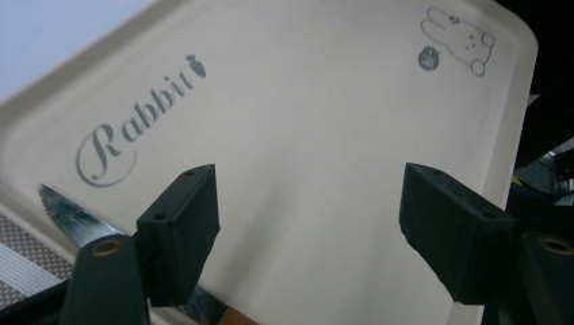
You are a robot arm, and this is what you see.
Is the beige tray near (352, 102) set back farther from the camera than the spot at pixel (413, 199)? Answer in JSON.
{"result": true}

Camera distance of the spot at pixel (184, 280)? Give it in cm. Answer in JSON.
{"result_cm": 7.2}

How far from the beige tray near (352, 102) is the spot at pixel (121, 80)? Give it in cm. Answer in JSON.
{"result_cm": 15.4}

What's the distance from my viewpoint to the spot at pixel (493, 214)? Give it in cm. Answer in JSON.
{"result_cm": 6.9}

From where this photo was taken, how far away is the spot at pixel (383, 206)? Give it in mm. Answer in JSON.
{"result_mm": 186}

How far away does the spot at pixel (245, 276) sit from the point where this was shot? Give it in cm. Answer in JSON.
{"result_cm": 15.1}

